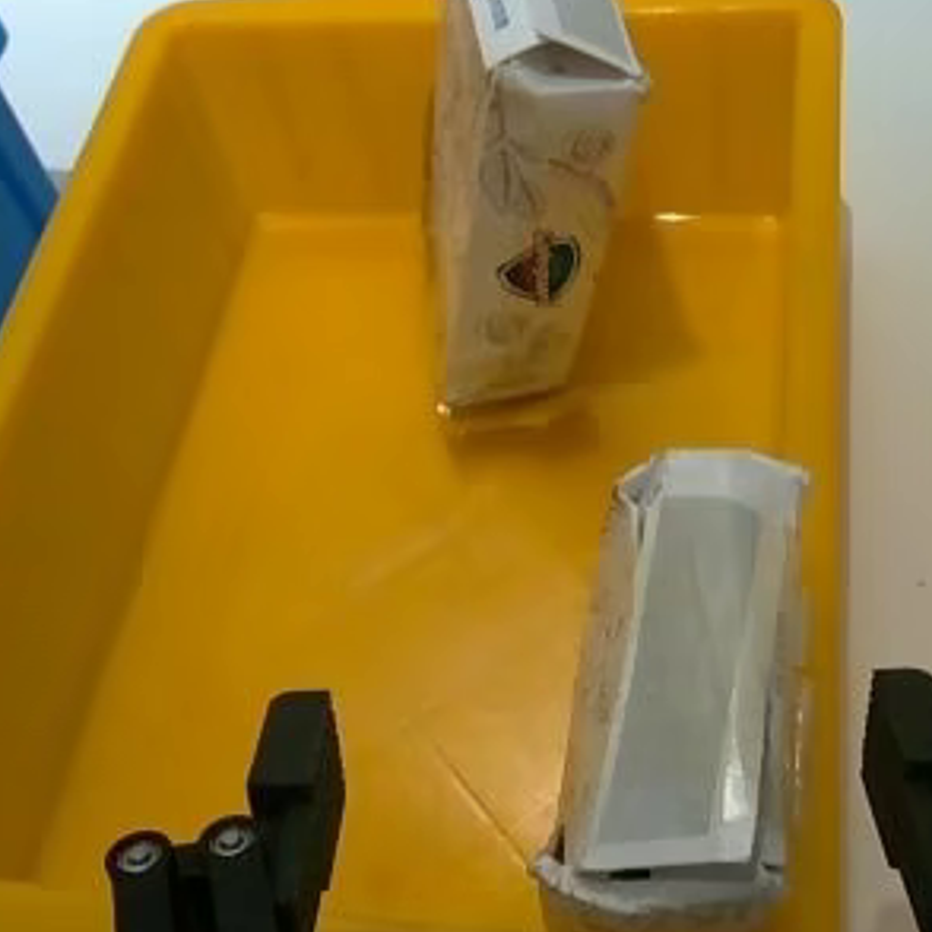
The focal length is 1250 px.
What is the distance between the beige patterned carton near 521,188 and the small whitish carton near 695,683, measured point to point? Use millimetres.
About 134 millimetres apart.
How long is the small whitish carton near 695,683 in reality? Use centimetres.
7.1 centimetres or so.
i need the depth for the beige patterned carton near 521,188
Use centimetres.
It's about 26.1 centimetres away.
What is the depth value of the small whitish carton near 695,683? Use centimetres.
Approximately 16.7 centimetres.
